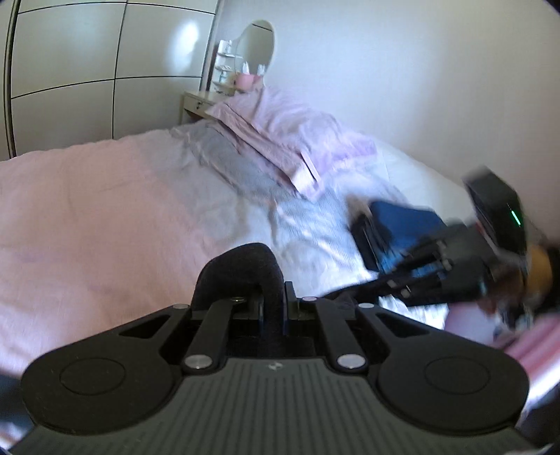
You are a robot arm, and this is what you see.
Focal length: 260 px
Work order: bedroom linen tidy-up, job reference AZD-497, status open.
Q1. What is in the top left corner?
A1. A pale, panelled wardrobe

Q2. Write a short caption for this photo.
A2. A black gripper holds up dark fabric in a bedroom with a pink-covered bed.

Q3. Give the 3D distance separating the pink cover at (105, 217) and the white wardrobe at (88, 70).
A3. 143.0cm.

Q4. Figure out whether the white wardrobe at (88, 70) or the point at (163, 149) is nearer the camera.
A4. The point at (163, 149).

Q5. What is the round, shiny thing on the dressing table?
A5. It looks like a mirror.

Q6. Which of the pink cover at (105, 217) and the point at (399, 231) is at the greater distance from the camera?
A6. The point at (399, 231).

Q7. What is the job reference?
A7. AZD-497

